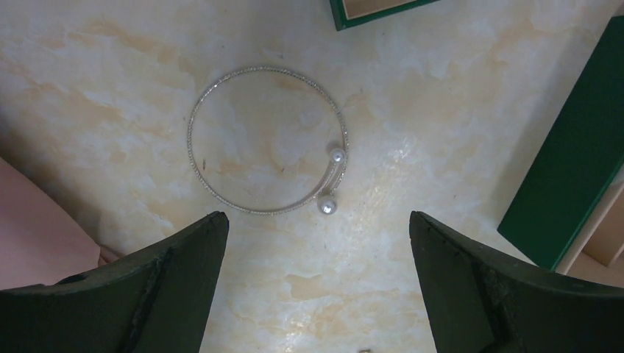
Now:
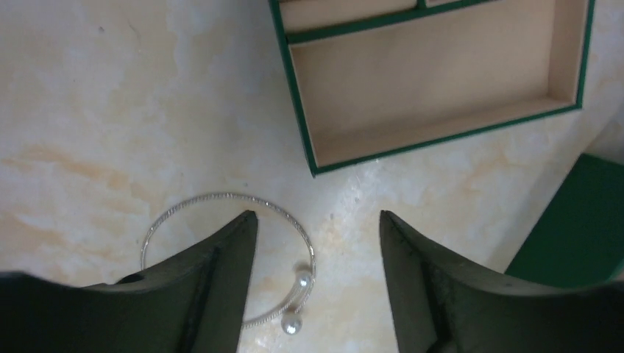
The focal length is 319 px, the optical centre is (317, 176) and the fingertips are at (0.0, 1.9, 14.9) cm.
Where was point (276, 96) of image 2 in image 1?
out of view
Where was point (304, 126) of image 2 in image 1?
out of view
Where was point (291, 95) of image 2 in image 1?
out of view
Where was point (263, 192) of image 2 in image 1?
[296, 64]
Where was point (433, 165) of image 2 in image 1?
[457, 33]
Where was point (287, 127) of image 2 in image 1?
out of view
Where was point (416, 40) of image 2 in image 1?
out of view
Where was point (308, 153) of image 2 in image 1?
[338, 9]
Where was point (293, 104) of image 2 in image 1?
out of view
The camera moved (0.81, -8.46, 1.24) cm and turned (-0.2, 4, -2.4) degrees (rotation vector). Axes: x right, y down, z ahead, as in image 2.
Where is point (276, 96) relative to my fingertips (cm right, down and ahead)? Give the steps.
Match in image 1: out of view, so can't triangulate
Estimated depth ≈ 17.5 cm
Right of the camera = (x - centre x) * depth / focal length = (276 - 317) * 17.5 / 319 = -2.2 cm
Down from the camera = (y - centre y) * depth / focal length = (96 - 176) * 17.5 / 319 = -4.4 cm
Offset = (right, down, depth) - fingertips = (-2.2, -4.4, 17.5) - (0.0, 1.9, 14.9) = (-2.2, -6.3, 2.6) cm
Between the fingers? no
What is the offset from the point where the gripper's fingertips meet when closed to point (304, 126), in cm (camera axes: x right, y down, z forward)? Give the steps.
Match in image 1: out of view, so can't triangulate
Estimated depth ≈ 16.7 cm
Right of the camera = (x - centre x) * depth / focal length = (304 - 317) * 16.7 / 319 = -0.7 cm
Down from the camera = (y - centre y) * depth / focal length = (126 - 176) * 16.7 / 319 = -2.6 cm
Offset = (right, down, depth) - fingertips = (-0.7, -2.6, 16.7) - (0.0, 1.9, 14.9) = (-0.7, -4.5, 1.8) cm
Between the fingers? no
